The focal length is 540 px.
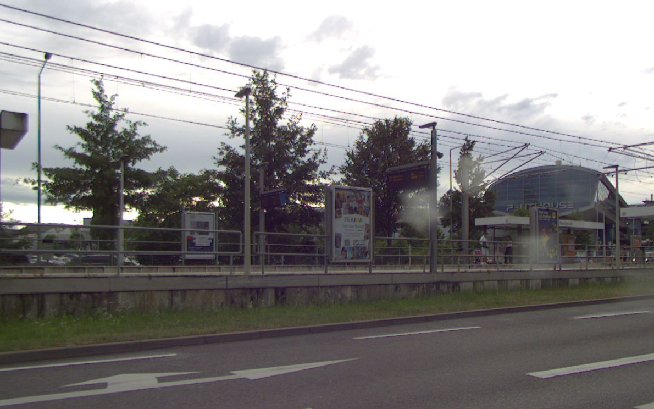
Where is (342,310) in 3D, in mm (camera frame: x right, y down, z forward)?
(321, 2137, 11249)

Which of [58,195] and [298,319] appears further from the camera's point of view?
[58,195]

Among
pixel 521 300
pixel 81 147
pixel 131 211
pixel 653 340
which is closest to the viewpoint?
pixel 653 340

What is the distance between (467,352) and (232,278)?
5.66 m

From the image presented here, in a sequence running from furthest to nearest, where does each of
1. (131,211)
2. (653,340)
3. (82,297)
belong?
(131,211) → (82,297) → (653,340)

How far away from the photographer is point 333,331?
9.48 m

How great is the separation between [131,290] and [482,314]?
24.8 ft

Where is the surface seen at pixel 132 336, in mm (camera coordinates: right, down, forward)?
(-2931, 1897, 7977)

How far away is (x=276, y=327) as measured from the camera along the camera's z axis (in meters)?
9.20

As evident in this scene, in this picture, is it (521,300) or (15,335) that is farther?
(521,300)

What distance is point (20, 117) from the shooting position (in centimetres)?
934

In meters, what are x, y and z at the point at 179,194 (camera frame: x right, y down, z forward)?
(-10.78, -0.68, 39.51)

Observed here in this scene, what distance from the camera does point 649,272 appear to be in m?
23.2

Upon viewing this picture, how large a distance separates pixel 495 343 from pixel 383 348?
1.88m

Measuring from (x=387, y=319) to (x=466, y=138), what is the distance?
1810 inches

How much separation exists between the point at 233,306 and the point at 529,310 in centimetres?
704

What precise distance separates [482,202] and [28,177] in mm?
38623

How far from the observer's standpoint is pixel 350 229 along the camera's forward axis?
45.2 ft

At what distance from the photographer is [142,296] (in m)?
10.4

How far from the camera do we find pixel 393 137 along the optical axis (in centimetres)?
4582

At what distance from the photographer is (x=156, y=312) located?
390 inches

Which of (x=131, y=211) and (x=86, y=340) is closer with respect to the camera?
(x=86, y=340)

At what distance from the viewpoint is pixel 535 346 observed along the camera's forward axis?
815 cm
